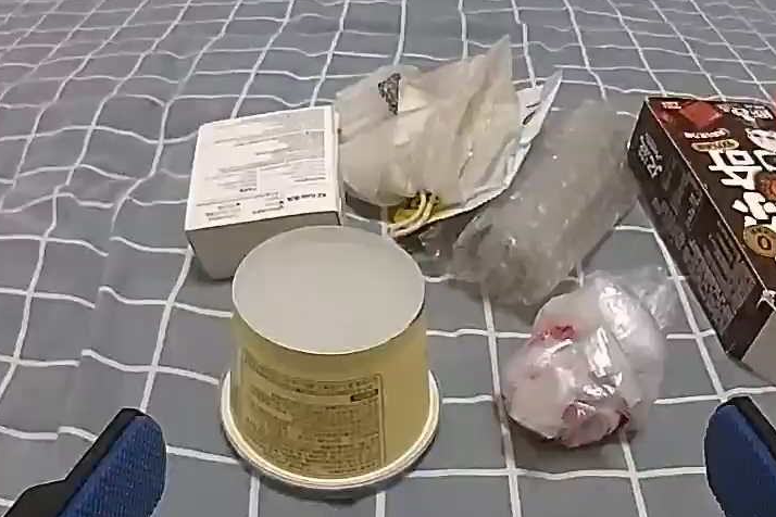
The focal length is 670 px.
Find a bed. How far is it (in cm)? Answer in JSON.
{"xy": [5, 129], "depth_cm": 39.4}
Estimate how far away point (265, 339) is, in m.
0.20
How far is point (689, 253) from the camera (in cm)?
32.2
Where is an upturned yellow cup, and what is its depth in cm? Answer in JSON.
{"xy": [332, 368], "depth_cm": 20.2}
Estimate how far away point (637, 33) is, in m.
0.55
